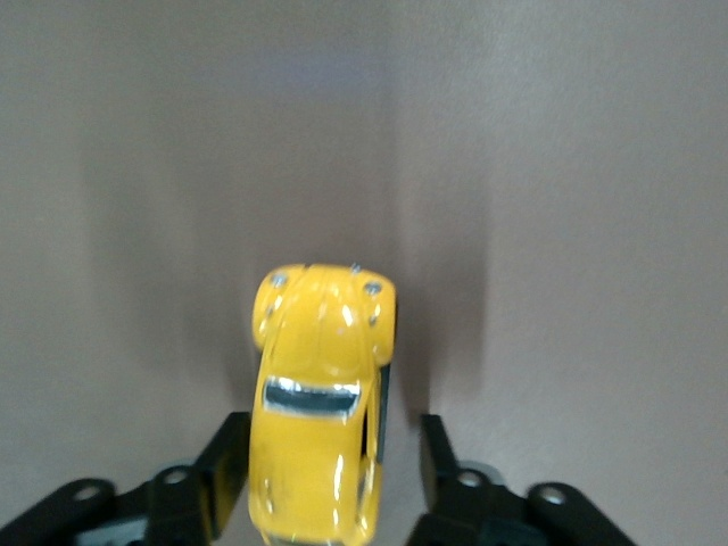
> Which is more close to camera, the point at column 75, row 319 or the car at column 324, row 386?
the car at column 324, row 386
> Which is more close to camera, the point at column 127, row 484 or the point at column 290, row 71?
the point at column 290, row 71
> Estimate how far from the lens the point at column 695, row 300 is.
around 14.6 cm
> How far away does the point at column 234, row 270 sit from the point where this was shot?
around 15.3 cm
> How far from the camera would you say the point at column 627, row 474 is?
around 15.6 cm
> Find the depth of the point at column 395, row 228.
around 14.8 cm
